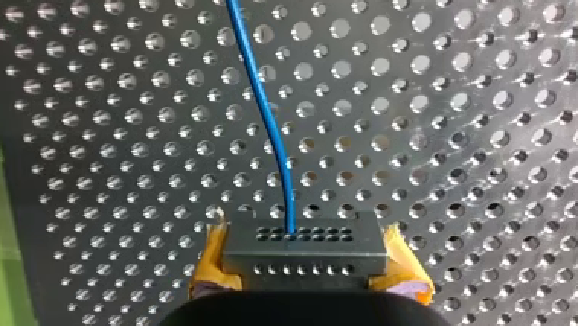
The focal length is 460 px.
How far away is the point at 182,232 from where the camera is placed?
0.286 meters

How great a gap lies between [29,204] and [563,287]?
0.327 metres

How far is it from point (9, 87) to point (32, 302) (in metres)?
0.150

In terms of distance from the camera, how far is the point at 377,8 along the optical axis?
0.229 metres

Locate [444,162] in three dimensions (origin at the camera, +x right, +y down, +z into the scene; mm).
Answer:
(84, 0, 246)

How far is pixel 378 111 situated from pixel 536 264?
0.124 m

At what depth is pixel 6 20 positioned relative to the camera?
0.263m

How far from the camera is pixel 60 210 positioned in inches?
11.71

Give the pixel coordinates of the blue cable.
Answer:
[264,96]

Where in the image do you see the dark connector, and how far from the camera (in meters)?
(304,246), 0.115 meters

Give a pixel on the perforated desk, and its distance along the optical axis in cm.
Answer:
[467,134], 24.0 cm

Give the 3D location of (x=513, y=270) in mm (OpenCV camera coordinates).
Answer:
(127, 61, 258)

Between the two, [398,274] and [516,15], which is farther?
[516,15]

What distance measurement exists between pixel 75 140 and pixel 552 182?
27.0 cm

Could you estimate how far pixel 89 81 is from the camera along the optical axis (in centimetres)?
26.6

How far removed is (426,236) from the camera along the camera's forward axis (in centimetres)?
26.0

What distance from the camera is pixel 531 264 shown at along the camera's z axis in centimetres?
25.5

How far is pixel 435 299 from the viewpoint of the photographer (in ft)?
0.890

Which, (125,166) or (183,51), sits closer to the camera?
(183,51)

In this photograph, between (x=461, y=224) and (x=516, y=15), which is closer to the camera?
(x=516, y=15)
